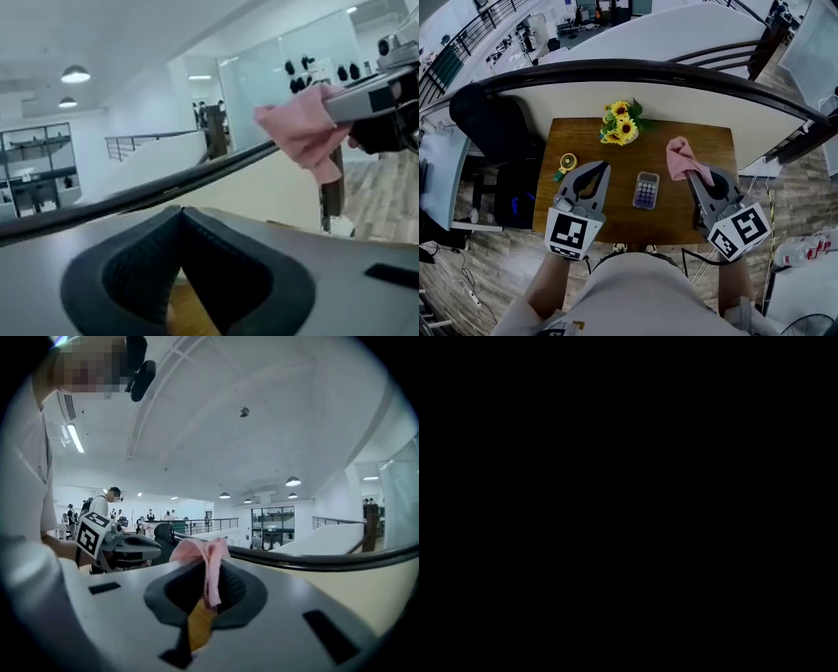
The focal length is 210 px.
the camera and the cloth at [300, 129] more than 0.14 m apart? yes
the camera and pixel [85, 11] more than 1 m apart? yes
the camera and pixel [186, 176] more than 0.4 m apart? yes
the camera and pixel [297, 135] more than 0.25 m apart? no
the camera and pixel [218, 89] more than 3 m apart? yes
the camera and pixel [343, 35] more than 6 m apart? no
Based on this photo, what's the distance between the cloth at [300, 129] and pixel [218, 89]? 4.41 m
